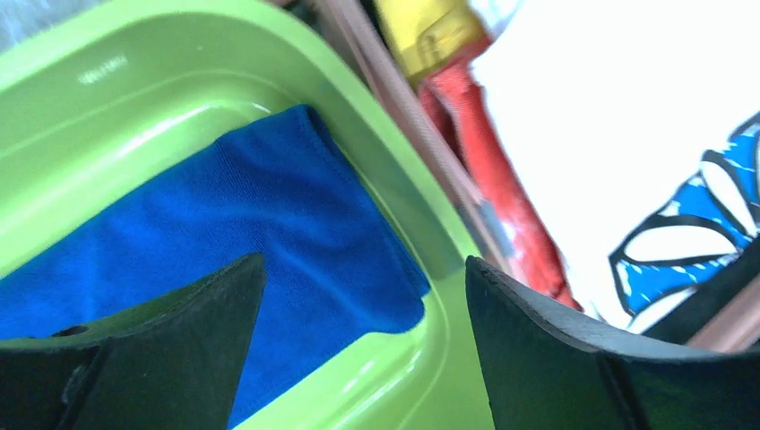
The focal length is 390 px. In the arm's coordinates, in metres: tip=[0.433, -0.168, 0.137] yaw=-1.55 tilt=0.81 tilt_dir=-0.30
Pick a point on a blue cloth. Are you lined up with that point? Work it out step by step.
Blue cloth: at (264, 194)
Spot straight below the gripper: (328, 232)
Error right in the picture: about -0.034 m
Error up in the picture: about 0.021 m
Picture right, in the arm's axes = (cos(yaw), sin(yaw)) = (cos(-1.55), sin(-1.55)) = (0.021, -1.000)
Picture up, in the arm's axes = (-sin(yaw), cos(yaw)) = (1.000, 0.021)
Move = error right * picture right + error up * picture up = -0.034 * (0.021, -1.000) + 0.021 * (1.000, 0.021) = (0.020, 0.034) m
Goal = tip + move = (0.433, -0.168) + (0.020, 0.034) = (0.453, -0.134) m
Distance to move = sqrt(0.020^2 + 0.034^2) = 0.039 m
Lined up (within 0.02 m)? 0.039 >= 0.02, so no
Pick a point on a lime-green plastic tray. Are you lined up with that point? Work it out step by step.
Lime-green plastic tray: at (154, 73)
Spot straight below the gripper: (328, 232)
Error right in the picture: about -0.078 m
Error up in the picture: about 0.075 m
Picture right, in the arm's axes = (cos(yaw), sin(yaw)) = (cos(-1.55), sin(-1.55)) = (0.021, -1.000)
Picture up, in the arm's axes = (-sin(yaw), cos(yaw)) = (1.000, 0.021)
Move = error right * picture right + error up * picture up = -0.078 * (0.021, -1.000) + 0.075 * (1.000, 0.021) = (0.073, 0.080) m
Goal = tip + move = (0.433, -0.168) + (0.073, 0.080) = (0.506, -0.088) m
Distance to move = sqrt(0.073^2 + 0.080^2) = 0.108 m
Lined up (within 0.02 m)? 0.108 >= 0.02, so no
